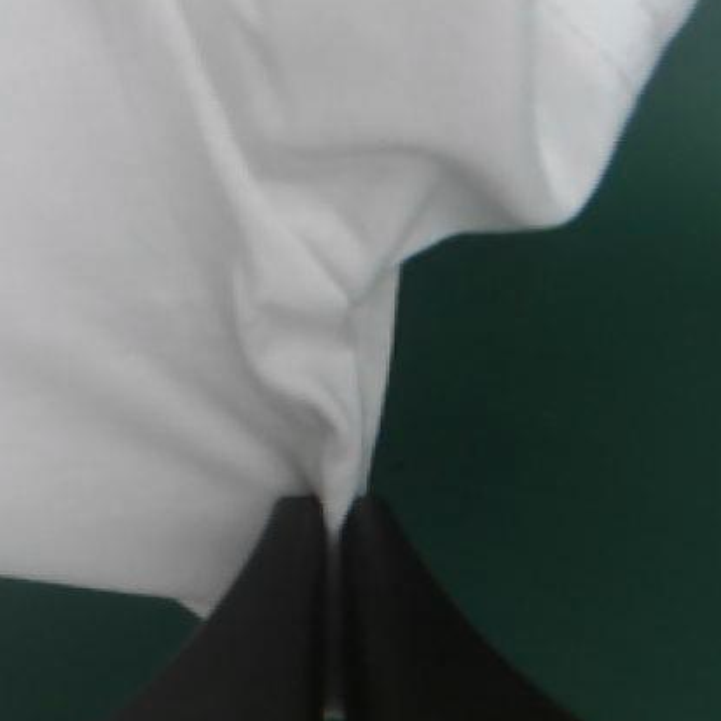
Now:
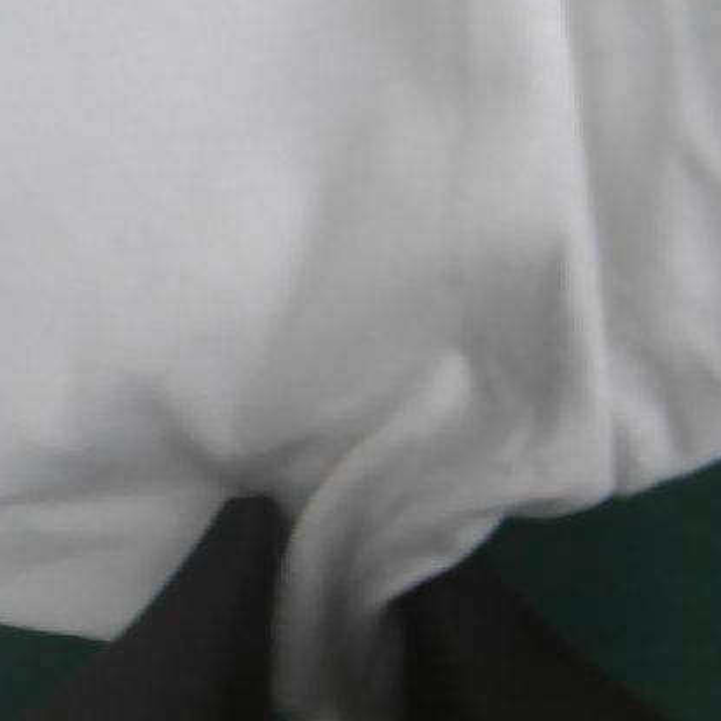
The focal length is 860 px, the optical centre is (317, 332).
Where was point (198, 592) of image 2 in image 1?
on the gripper
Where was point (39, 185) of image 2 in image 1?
out of view
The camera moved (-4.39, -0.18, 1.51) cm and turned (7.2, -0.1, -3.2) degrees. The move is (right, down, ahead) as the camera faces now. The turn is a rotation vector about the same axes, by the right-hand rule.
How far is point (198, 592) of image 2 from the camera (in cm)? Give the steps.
In image 1: it moves with the camera, so can't triangulate
Depth ≈ 9.2 cm
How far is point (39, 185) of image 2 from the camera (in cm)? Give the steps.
In image 1: out of view, so can't triangulate
Depth ≈ 10.9 cm
